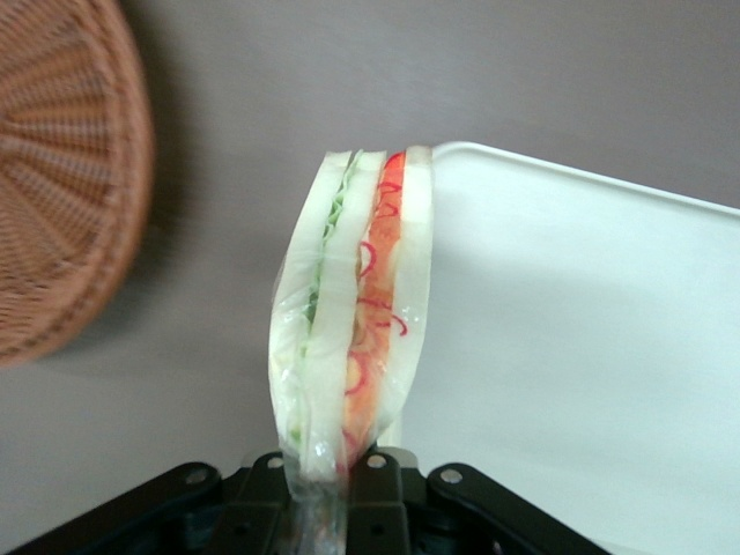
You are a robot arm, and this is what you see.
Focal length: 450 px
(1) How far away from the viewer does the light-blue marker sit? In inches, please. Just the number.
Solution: not visible
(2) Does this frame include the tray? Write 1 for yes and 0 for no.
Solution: 1
